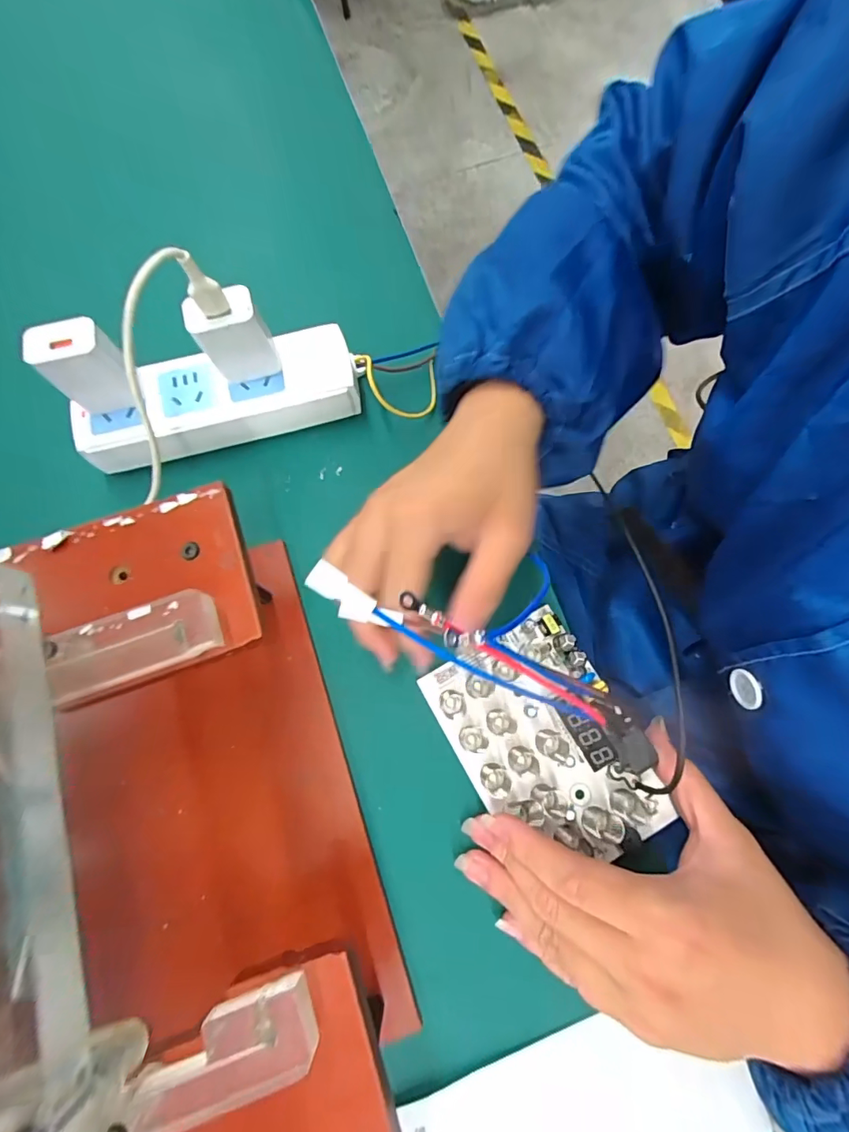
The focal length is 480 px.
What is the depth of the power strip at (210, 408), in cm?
30.8
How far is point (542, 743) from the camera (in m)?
0.244
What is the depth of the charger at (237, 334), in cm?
27.2
